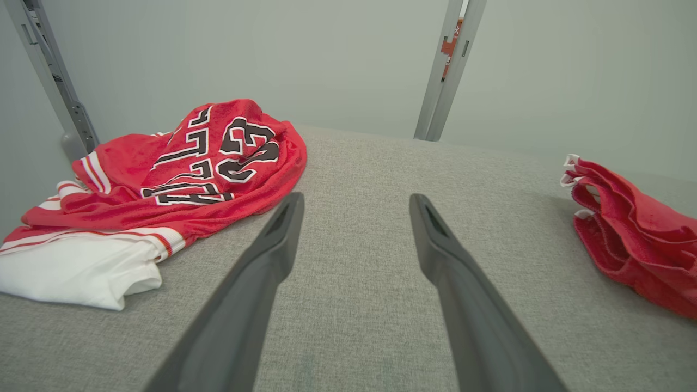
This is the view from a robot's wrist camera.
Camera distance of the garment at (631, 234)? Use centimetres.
20.5 centimetres.

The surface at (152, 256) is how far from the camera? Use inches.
7.4 inches.

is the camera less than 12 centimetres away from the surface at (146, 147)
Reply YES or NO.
NO.

